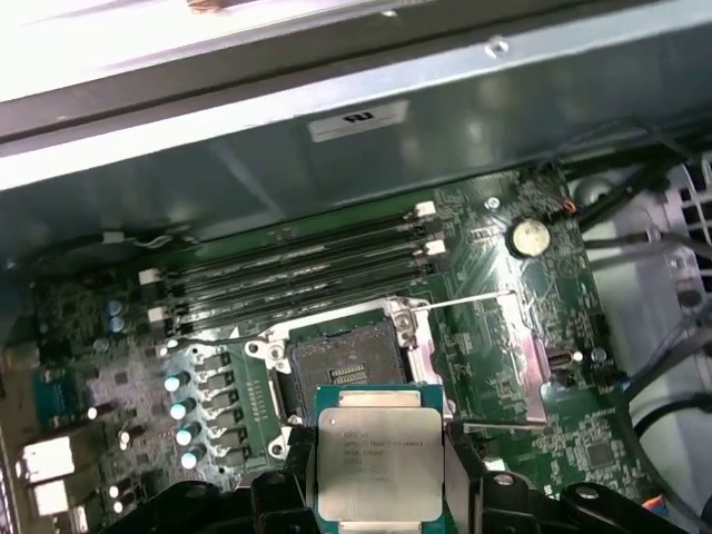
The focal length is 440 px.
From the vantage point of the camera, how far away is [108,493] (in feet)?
0.77

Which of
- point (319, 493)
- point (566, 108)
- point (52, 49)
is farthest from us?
point (52, 49)

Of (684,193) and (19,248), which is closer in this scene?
(19,248)

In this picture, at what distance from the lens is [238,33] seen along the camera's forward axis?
0.27m

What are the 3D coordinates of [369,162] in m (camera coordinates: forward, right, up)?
(0.181, 0.007, 0.045)

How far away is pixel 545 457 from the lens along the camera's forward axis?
0.775ft

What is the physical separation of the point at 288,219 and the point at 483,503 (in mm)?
175

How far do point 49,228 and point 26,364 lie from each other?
9.3 centimetres

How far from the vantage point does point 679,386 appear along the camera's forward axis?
0.25m

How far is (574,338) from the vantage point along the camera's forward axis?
24.0cm

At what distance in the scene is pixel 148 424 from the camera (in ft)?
0.78

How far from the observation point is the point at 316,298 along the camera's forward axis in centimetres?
24.0

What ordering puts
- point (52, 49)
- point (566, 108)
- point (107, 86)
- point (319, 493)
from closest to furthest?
point (107, 86) → point (319, 493) → point (566, 108) → point (52, 49)

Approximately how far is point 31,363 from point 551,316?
10.60 inches

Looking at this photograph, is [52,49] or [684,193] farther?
[52,49]

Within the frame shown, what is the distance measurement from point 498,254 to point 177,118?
0.625ft

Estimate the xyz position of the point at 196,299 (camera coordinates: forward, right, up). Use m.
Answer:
(0.239, -0.085, -0.015)

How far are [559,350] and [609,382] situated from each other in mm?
28

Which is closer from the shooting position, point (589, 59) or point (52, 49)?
point (589, 59)

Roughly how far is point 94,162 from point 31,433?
0.634 feet

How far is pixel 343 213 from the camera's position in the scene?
0.796ft

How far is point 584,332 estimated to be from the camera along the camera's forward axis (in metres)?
0.24

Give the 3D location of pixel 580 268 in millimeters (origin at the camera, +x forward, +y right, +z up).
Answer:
(242, 125, 2)
